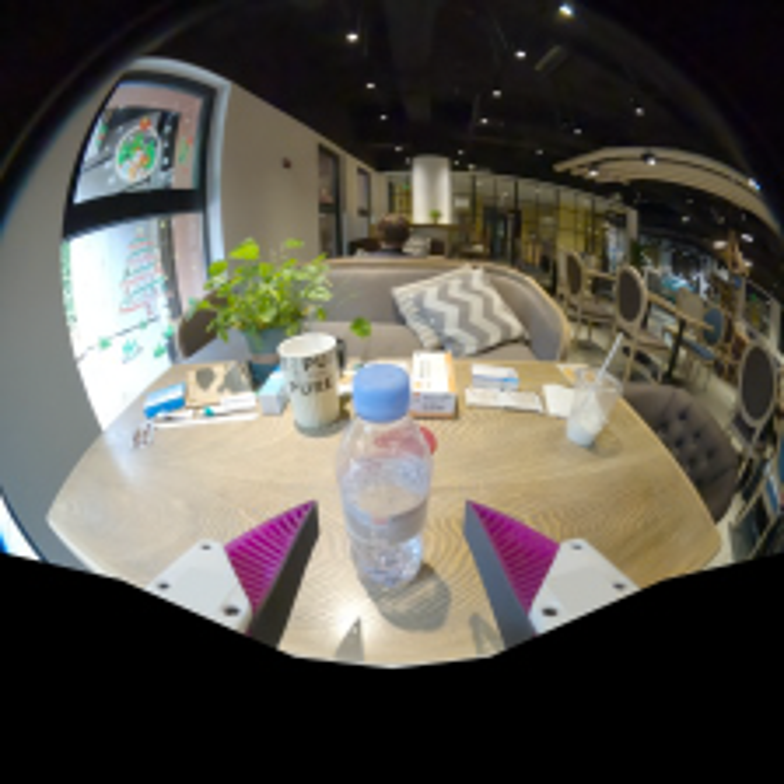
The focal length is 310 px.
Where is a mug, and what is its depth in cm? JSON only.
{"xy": [313, 376], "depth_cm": 42.8}
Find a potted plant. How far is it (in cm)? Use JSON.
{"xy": [260, 292], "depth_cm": 53.6}
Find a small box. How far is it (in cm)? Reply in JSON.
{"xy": [432, 379], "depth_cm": 51.2}
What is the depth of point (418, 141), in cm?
380.0
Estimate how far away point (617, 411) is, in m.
0.507
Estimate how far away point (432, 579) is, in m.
0.260
